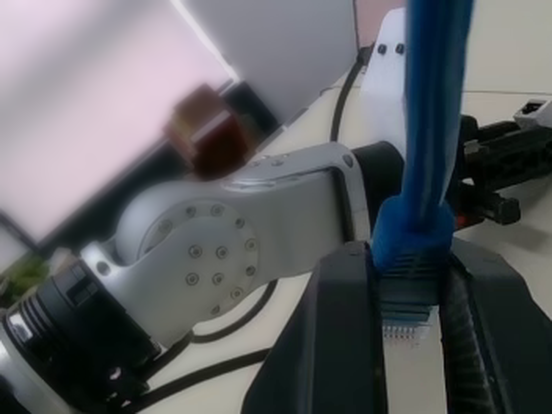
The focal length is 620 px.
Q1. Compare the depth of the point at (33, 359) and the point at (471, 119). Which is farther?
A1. The point at (471, 119)

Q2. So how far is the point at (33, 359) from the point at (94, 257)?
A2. 4.6 cm

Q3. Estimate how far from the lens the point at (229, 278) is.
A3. 27.4 cm

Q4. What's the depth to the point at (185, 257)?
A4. 26.4 cm

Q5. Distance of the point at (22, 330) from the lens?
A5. 26.2 cm

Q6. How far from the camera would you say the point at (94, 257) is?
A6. 26.7 cm

